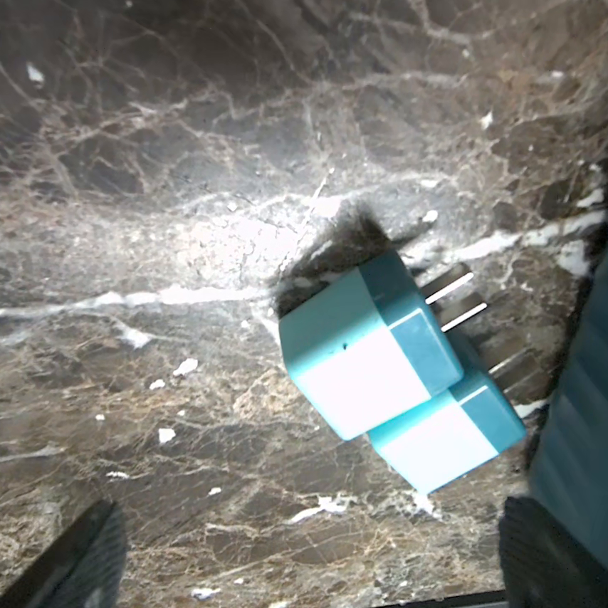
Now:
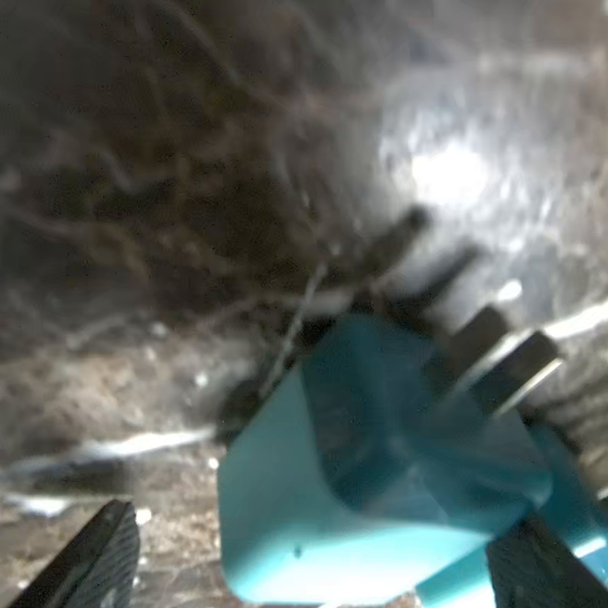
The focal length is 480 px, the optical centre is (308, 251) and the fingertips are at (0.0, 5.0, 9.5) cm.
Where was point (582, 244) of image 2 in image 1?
[470, 191]
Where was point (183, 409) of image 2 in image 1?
[235, 272]
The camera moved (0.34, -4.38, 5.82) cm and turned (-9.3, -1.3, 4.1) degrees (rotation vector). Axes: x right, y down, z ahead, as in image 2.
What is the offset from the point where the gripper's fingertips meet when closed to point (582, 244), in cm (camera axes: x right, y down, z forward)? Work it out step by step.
Same point in image 1: (470, 191)
Lens distortion: small
Corrected for the turn = (470, 191) rotated by (9.3, 1.3, -4.1) degrees = (481, 96)
Parallax in y = 96 - 244 = -148 px
Pixels from centre = 96 - 251 = -155 px
Depth = (focal length * move down - pixels from centre * move ahead) / parallax = (480 * (-4.38) - (-155) * 5.82) / (-148) = (-2102.4 - (-902.1)) / (-148) = -1200.3 / (-148) = 8.1 cm
Right of the camera = (x - centre x) * depth / focal length = (582 - 308) * 8.1 / 480 = 4.6 cm
Down from the camera = (y - centre y) * depth / focal length = (244 - 251) * 8.1 / 480 = -0.1 cm
Offset = (right, down, depth) - fingertips = (4.6, -0.1, 8.1) - (0.0, 5.0, 9.5) = (4.6, -5.1, -1.4) cm
Would closing now pinch that exact spot? no
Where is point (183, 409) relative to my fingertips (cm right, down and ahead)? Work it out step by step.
Same point in image 1: (235, 272)
Lens distortion: small
Corrected for the turn = (235, 272) rotated by (9.3, 1.3, -4.1) degrees = (245, 199)
Parallax in y = 199 - 409 = -210 px
Pixels from centre = 199 - 251 = -52 px
Depth = (focal length * move down - pixels from centre * move ahead) / parallax = (480 * (-4.38) - (-52) * 5.82) / (-210) = (-2102.4 - (-302.64)) / (-210) = -1799.76 / (-210) = 8.6 cm
Right of the camera = (x - centre x) * depth / focal length = (183 - 308) * 8.6 / 480 = -2.2 cm
Down from the camera = (y - centre y) * depth / focal length = (409 - 251) * 8.6 / 480 = 2.8 cm
Offset = (right, down, depth) - fingertips = (-2.2, 2.8, 8.6) - (0.0, 5.0, 9.5) = (-2.2, -2.2, -0.9) cm
Would closing now pinch that exact spot? no
